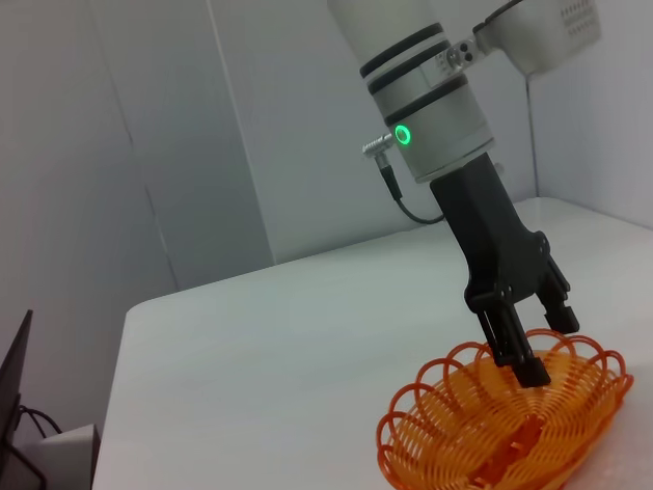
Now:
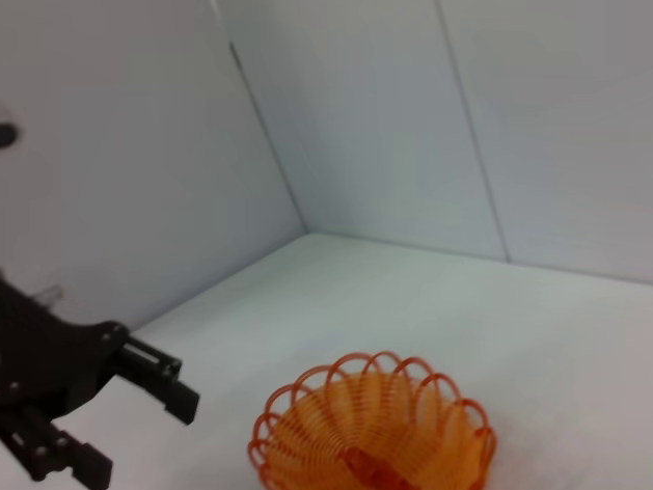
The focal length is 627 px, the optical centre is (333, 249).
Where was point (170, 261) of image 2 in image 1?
[404, 189]
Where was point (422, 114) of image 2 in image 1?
out of view
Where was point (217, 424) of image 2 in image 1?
[438, 339]
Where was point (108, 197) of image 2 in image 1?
[368, 117]
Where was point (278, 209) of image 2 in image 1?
[517, 165]
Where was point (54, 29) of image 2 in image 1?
out of view
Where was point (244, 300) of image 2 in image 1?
hidden
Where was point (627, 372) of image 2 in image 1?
out of view
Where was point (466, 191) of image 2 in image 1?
out of view
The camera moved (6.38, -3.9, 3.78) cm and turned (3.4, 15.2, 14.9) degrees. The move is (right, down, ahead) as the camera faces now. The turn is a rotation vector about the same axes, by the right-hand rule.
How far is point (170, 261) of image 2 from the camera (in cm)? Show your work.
Match in image 1: (404, 189)
Lens distortion: small
Without the rotation = (404, 189) rotated by (-3.4, -15.2, -14.9) degrees = (225, 231)
Disparity in x = 225 − 170 = 55 px
Pixels from centre = 225 − 333 = -108 px
Depth = (focal length × move right − pixels from centre × move ahead) ÷ disparity = (627 × 6.38 − (-108) × 3.78) ÷ 55 = (4000.26 − (-408.24)) ÷ 55 = 4408.5 ÷ 55 = 80.2 cm
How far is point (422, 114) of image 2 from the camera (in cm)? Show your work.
Match in image 1: out of view, so can't triangulate
Depth ≈ 57.9 cm
